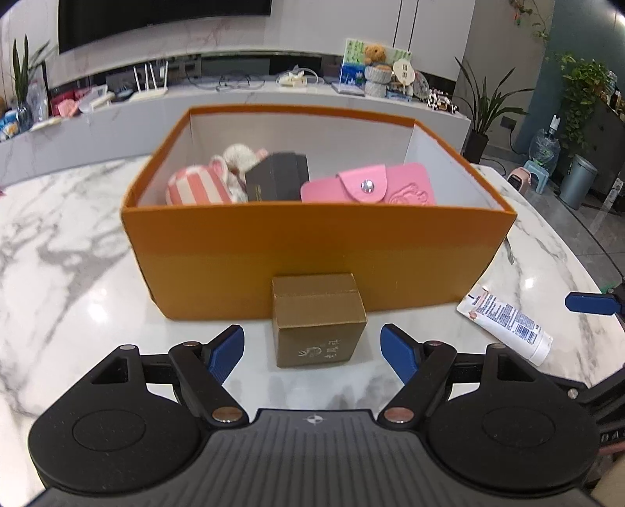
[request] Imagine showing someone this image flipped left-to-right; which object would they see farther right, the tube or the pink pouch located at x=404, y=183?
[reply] The pink pouch
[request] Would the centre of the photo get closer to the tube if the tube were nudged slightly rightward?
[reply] No
